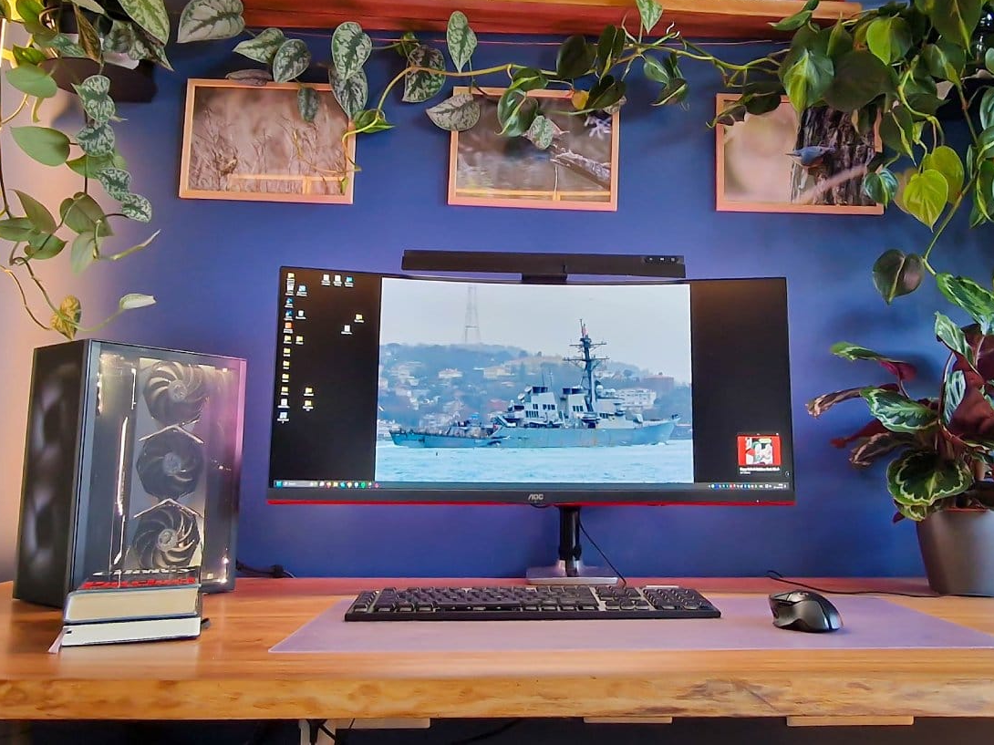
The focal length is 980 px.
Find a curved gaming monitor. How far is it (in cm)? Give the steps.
Pixel: (529, 391)
Edges: (274, 388), (788, 395)
Size in pixels = sqrt((788 - 274)^2 + (395 - 388)^2) = 514 px
Physical size ≈ 81.3 cm
Distance from the camera = focal length * physical size / size in pixels = 980 * 81.3 / 514 = 155.0 cm
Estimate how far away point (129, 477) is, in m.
1.363
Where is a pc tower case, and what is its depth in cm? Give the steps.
Pixel: (128, 466)
Edges: (60, 605), (184, 351)
Size in pixels = sqrt((184 - 60)^2 + (605 - 351)^2) = 283 px
Physical size ≈ 39.4 cm
Distance from the camera = focal length * physical size / size in pixels = 980 * 39.4 / 283 = 136.4 cm
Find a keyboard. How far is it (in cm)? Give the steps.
Pixel: (529, 603)
Edges: (350, 606), (711, 603)
Size in pixels = sqrt((711 - 350)^2 + (606 - 603)^2) = 361 px
Physical size ≈ 46.4 cm
Distance from the camera = focal length * physical size / size in pixels = 980 * 46.4 / 361 = 126.0 cm
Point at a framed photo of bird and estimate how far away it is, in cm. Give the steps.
Pixel: (792, 161)
Edges: (715, 152), (866, 170)
Size in pixels = sqrt((866 - 715)^2 + (170 - 152)^2) = 152 px
Physical size ≈ 28.4 cm
Distance from the camera = focal length * physical size / size in pixels = 980 * 28.4 / 152 = 183.1 cm
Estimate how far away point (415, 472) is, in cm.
152.3
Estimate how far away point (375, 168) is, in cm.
179.9
